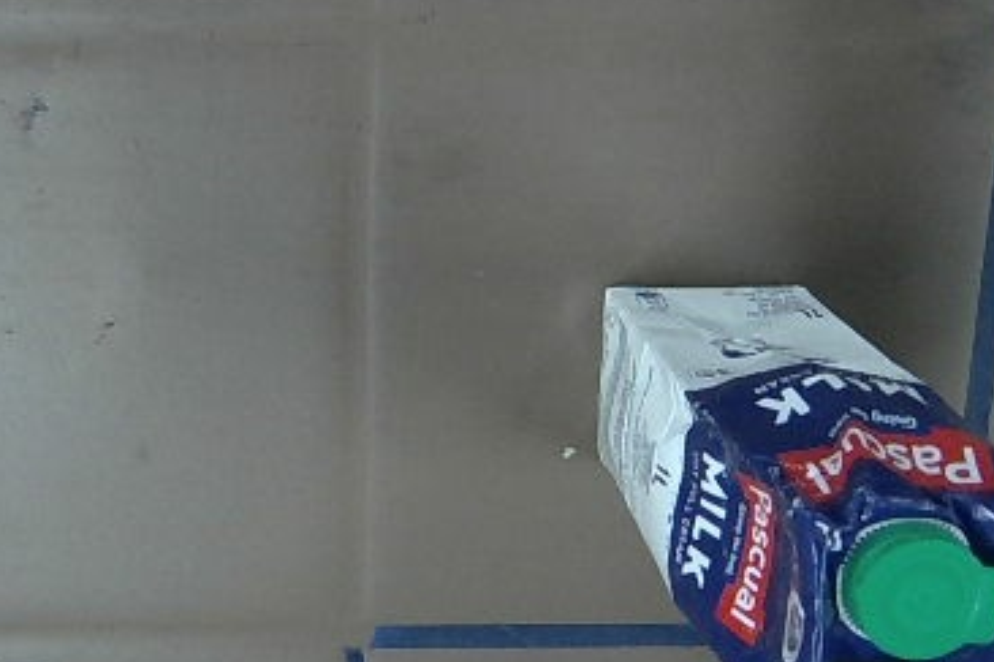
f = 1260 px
Side to side, the width of the green cap is about 4 cm.
